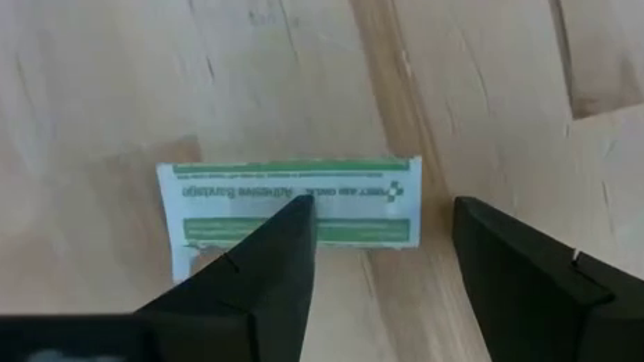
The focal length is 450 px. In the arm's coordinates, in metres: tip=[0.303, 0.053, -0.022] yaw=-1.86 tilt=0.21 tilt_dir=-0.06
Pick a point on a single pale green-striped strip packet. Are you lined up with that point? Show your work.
Single pale green-striped strip packet: at (364, 208)
Where the gripper would land: (397, 222)
Offset right in the image ~ -0.007 m
Offset up in the image ~ 0.007 m
Image right, in the arm's axes = (cos(yaw), sin(yaw)) = (cos(-1.86), sin(-1.86)) = (-0.285, -0.958)
Image up, in the arm's axes = (-sin(yaw), cos(yaw)) = (0.958, -0.285)
Move = offset right * image right + offset up * image up = -0.007 * (-0.285, -0.958) + 0.007 * (0.958, -0.285) = (0.009, 0.005) m
New position = tip + move = (0.303, 0.053) + (0.009, 0.005) = (0.312, 0.058) m
Length of the move = sqrt(0.009**2 + 0.005**2) = 0.010 m
Lined up (within 0.02 m)? 0.010 < 0.02, so yes
